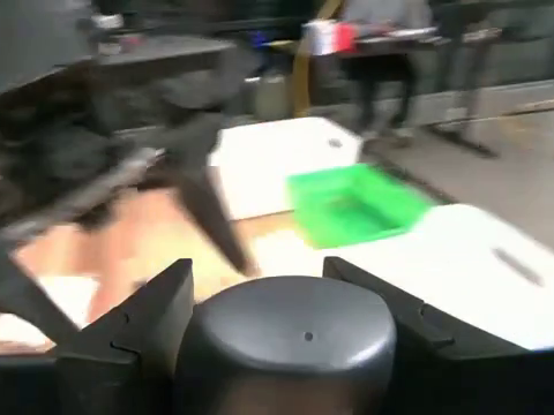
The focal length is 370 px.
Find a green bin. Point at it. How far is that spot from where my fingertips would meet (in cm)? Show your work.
Where the fingertips would meet: pixel (264, 270), depth ≈ 10.9 cm
Green bin: pixel (354, 206), depth ≈ 49.2 cm
Forward = object depth - fingertip depth = 49.2 - 10.9 = 38.3 cm
Right of the fingertips ≈ 15.6 cm
Down from the fingertips ≈ -1.9 cm
Straight-line distance = √(forward² + right² + down²) = √(38.3² + 15.6² + (-1.9)²) = 41.4 cm
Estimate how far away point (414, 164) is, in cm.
267.2
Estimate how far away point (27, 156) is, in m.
0.17
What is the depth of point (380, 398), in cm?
6.4
